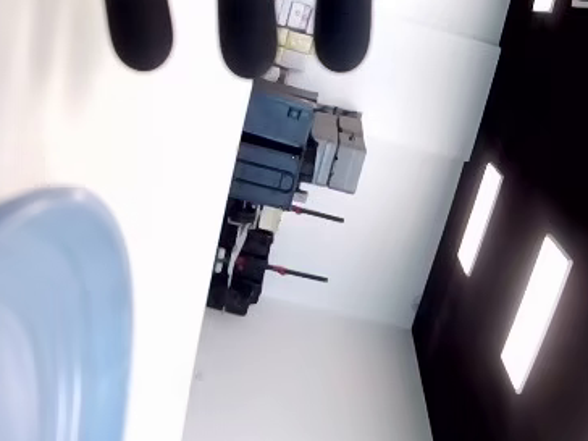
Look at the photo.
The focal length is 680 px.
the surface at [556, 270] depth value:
352 cm
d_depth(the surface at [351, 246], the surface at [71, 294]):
506 cm
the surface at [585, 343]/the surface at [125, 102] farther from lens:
the surface at [585, 343]
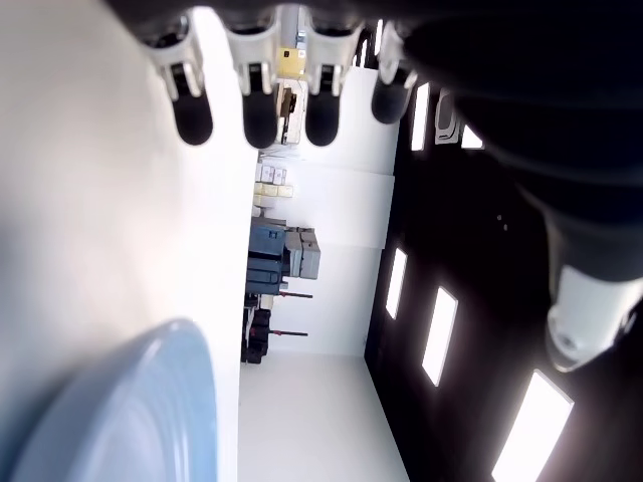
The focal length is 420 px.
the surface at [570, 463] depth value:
191 cm
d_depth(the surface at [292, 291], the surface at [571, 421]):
272 cm
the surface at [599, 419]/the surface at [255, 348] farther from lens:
the surface at [255, 348]
